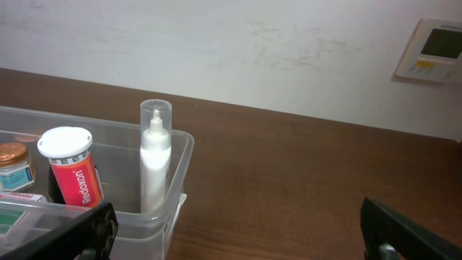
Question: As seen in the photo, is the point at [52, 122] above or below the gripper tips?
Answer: Above

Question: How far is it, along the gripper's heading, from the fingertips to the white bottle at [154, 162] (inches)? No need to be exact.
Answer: 5 inches

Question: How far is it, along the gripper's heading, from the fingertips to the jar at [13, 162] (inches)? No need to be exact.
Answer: 6 inches

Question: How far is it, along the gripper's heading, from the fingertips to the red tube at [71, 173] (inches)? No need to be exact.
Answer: 3 inches

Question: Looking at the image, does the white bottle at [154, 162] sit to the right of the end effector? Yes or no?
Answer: No

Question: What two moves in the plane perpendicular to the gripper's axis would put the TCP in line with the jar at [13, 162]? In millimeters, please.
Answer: Left by 257 millimeters, down by 79 millimeters

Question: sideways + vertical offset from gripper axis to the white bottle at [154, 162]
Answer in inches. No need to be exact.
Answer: Left by 3 inches, down by 2 inches

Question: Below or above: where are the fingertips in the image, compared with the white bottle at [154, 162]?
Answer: Below

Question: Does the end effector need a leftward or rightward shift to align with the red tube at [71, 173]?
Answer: Left

